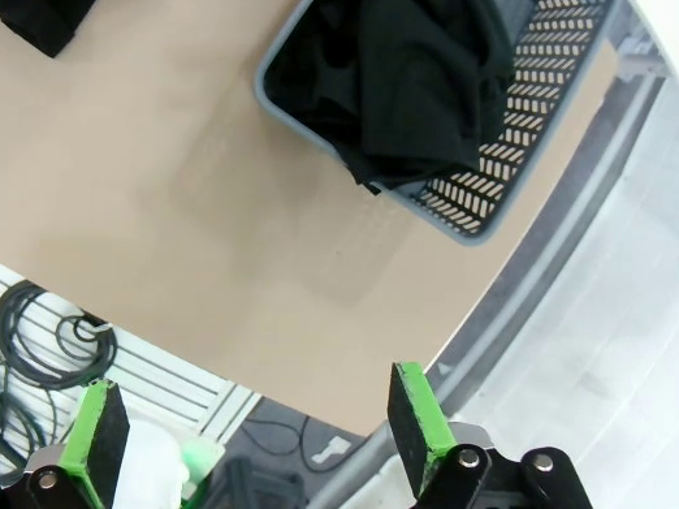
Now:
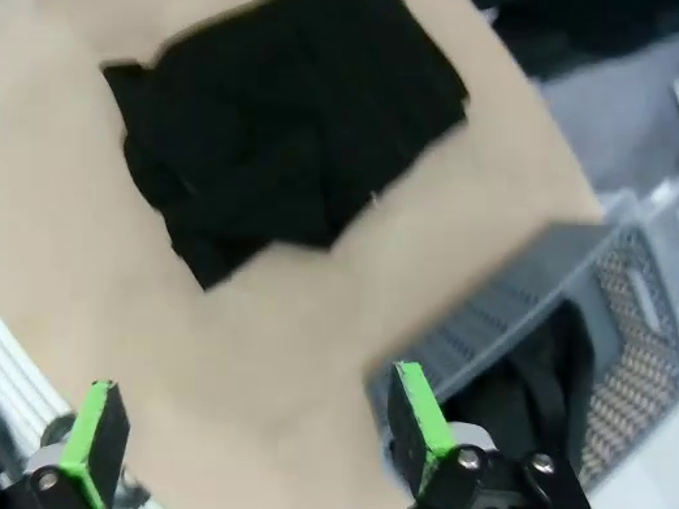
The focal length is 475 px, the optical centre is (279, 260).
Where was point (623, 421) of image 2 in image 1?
[565, 50]
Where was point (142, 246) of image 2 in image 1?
out of view
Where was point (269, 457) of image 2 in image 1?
[188, 214]
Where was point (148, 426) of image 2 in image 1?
[53, 232]
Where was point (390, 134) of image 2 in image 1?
out of view
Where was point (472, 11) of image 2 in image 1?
out of view
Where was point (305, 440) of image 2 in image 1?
[217, 179]
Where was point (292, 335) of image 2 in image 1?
[156, 65]
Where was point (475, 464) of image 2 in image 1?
on the gripper
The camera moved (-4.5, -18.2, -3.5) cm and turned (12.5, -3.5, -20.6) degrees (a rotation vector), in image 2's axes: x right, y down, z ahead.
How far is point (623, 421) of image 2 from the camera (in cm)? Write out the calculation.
Match in image 1: (565, 50)
Lens distortion: too large to triangulate
Depth ~ 39.2 cm
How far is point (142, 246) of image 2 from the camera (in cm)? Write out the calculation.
Match in image 1: out of view, so can't triangulate
Depth ~ 44.3 cm
